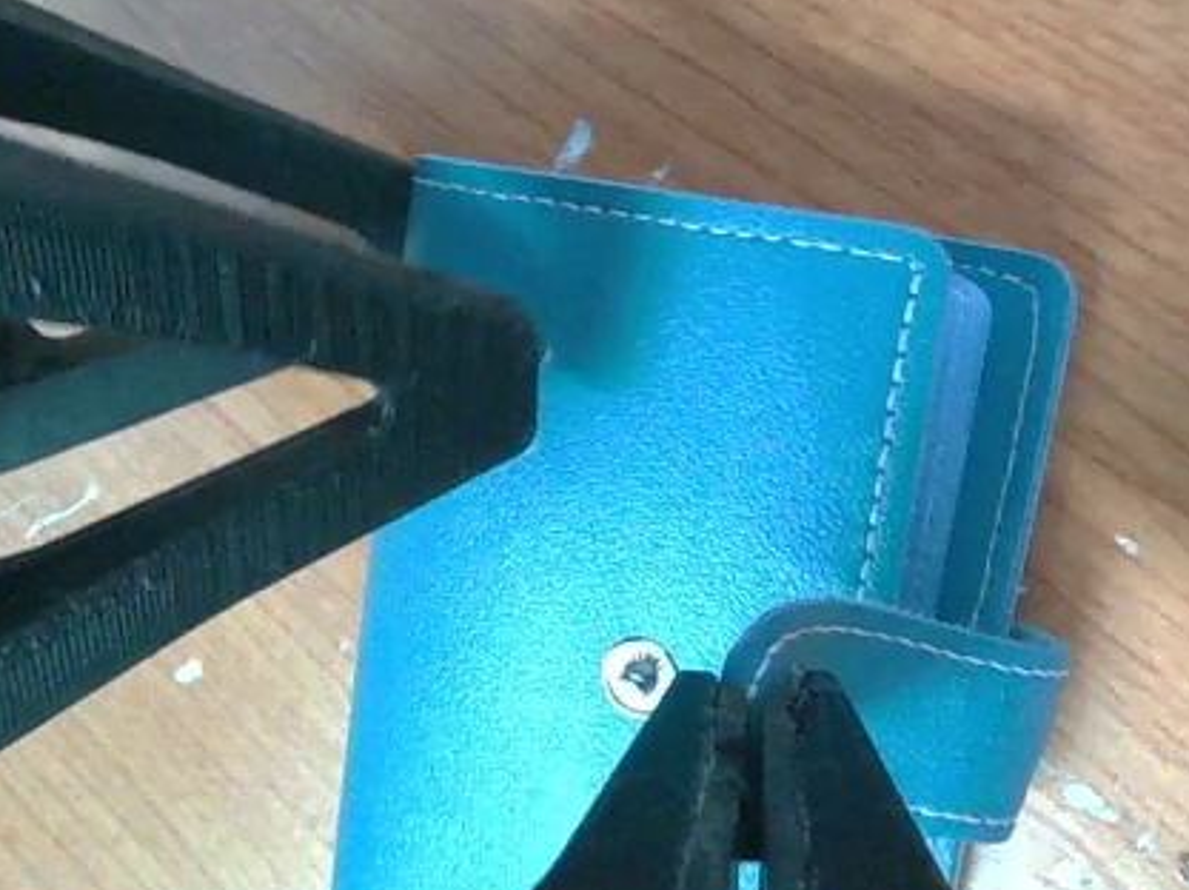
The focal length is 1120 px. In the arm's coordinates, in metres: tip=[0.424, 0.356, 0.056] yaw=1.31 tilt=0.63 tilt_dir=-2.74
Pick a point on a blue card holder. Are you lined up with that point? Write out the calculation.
Blue card holder: at (779, 474)
Where the gripper would land if it went straight down: (904, 608)
Gap right in the image ~ -0.006 m
Gap up in the image ~ 0.018 m
Image right, in the arm's axes = (cos(yaw), sin(yaw)) = (cos(1.31), sin(1.31)) = (0.258, 0.966)
Image up, in the arm's axes = (-sin(yaw), cos(yaw)) = (-0.966, 0.258)
Move = gap right * image right + gap up * image up = -0.006 * (0.258, 0.966) + 0.018 * (-0.966, 0.258) = (-0.019, -0.001) m
Goal = tip + move = (0.424, 0.356) + (-0.019, -0.001) = (0.405, 0.355) m
Length of the move = sqrt((-0.019)**2 + (-0.001)**2) = 0.019 m
Lined up (within 0.02 m)? 0.019 < 0.02, so yes
